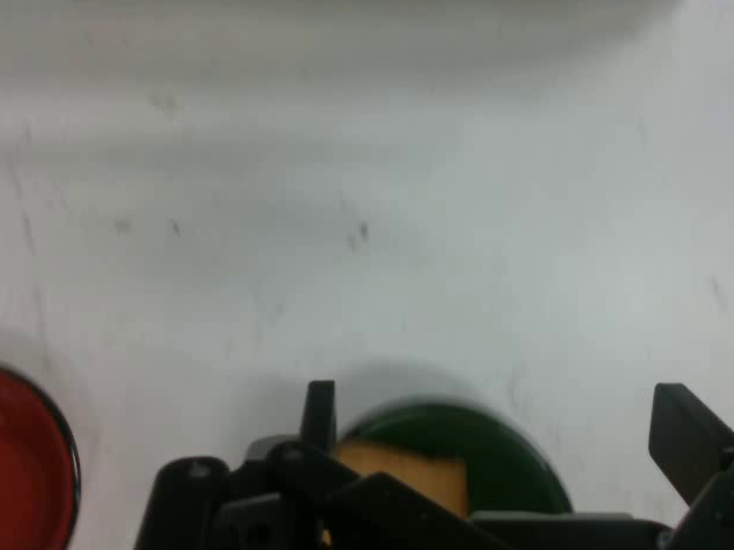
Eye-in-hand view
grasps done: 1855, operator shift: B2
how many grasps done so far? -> 1855 grasps
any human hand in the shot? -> no
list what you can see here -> A red bowl, a green bowl with a tan-orange piece in it, black gripper parts and a scuffed white surface.
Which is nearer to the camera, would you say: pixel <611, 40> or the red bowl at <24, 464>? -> In the depth comparison of pixel <611, 40> and the red bowl at <24, 464>, the closer one is the red bowl at <24, 464>.
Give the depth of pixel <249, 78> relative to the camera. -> In this image, the depth of pixel <249, 78> is roughly 51.5 cm.
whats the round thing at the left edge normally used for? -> holding food
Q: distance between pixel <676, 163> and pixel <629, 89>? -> Measured in 3D, the distance from pixel <676, 163> to pixel <629, 89> is 6.4 cm.
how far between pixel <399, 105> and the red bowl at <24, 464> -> Measured point to point, pixel <399, 105> and the red bowl at <24, 464> are 33.7 cm apart.
